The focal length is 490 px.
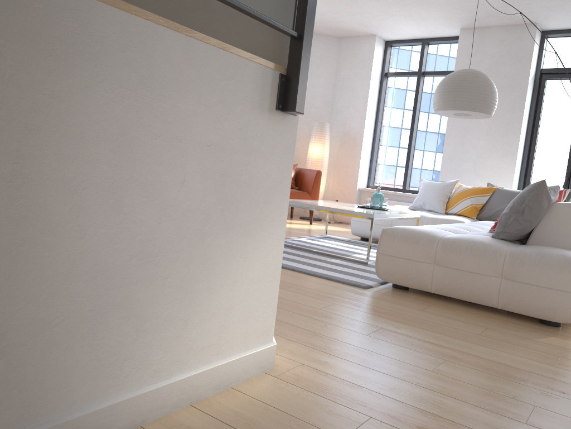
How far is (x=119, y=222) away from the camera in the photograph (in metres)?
1.19

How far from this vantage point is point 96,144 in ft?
3.65

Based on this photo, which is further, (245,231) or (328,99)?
(328,99)

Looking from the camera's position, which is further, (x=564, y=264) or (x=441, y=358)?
(x=564, y=264)

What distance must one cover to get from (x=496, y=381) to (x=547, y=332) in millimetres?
1041

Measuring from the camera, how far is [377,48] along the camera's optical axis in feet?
25.7

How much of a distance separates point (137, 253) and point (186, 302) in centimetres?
24

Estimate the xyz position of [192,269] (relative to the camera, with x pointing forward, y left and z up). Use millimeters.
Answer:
(1414, 265, -157)

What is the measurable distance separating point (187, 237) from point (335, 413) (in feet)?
2.32

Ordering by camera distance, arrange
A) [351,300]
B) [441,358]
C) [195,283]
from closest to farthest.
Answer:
1. [195,283]
2. [441,358]
3. [351,300]

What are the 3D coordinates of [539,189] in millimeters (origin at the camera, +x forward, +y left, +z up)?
(3114, -1599, 160)

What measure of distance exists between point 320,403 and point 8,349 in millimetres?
940

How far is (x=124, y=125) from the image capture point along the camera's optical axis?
1.16 meters

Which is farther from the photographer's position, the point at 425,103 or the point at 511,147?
the point at 425,103

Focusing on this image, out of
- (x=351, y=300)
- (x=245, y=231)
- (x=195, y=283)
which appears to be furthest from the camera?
(x=351, y=300)

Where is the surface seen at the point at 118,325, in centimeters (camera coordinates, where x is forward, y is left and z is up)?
(123, 42, -28)

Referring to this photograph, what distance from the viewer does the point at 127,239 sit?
1.22 m

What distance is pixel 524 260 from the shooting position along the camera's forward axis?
2.89 m

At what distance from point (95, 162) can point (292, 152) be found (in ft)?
2.52

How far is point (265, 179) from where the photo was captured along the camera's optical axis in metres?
1.63

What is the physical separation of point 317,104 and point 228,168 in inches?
273

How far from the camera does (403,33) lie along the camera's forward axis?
24.7 feet

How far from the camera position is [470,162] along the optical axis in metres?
6.92
